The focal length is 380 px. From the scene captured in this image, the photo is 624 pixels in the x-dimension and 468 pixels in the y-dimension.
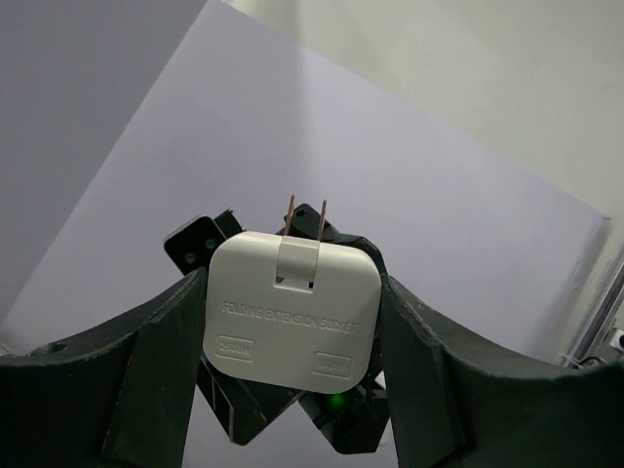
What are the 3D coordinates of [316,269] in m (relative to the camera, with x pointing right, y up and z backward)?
(0.002, -0.012, -0.139)

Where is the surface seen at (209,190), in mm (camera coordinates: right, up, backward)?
(-218, 99, -822)

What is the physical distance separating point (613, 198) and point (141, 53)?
41.78 inches

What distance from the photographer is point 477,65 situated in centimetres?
88.0

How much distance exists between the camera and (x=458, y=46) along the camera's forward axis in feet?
2.920

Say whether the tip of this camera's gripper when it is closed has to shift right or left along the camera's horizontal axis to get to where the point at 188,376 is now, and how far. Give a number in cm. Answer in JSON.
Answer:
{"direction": "left", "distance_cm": 3.2}

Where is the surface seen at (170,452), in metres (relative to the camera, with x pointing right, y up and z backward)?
(-0.038, -0.059, -0.103)

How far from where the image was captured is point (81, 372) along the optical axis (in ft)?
0.205

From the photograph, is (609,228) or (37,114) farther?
(609,228)

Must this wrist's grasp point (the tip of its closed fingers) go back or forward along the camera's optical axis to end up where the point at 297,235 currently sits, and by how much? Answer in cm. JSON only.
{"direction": "forward", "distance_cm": 11.2}

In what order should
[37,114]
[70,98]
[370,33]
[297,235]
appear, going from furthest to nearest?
1. [370,33]
2. [70,98]
3. [37,114]
4. [297,235]

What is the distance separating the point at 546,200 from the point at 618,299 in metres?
0.238

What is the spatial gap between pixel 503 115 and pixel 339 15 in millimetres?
454

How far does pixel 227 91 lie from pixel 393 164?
1.327ft

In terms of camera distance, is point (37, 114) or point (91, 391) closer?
point (91, 391)

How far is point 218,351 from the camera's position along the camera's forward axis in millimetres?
141

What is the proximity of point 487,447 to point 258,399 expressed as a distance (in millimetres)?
157

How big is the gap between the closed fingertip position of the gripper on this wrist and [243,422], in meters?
0.096

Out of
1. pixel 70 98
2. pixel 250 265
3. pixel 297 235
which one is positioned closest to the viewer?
pixel 250 265

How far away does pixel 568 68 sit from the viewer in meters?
0.869

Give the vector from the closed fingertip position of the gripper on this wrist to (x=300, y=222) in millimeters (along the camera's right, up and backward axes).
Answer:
(-1, 27, -116)

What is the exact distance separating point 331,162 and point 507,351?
76.6 cm

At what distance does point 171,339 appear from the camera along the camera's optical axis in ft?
0.335

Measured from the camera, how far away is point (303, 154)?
0.825 meters

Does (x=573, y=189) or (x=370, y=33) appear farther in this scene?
(x=370, y=33)

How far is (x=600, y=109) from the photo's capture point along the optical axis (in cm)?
85.4

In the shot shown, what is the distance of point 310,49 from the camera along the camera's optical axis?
34.34 inches
